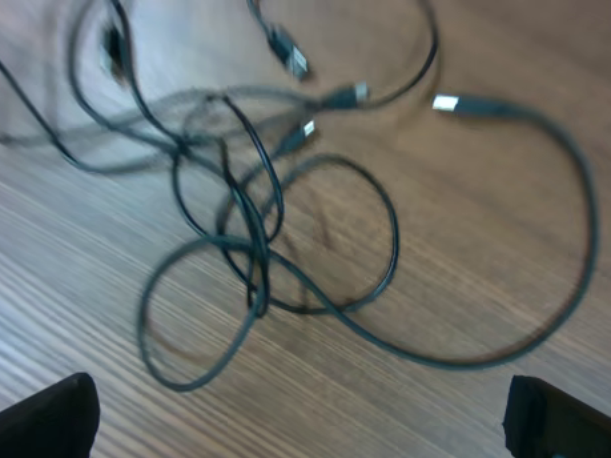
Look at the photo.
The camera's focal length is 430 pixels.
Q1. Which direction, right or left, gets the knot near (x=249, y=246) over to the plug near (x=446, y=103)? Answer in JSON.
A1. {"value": "right"}

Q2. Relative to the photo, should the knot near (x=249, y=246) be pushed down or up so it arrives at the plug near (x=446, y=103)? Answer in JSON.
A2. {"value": "up"}

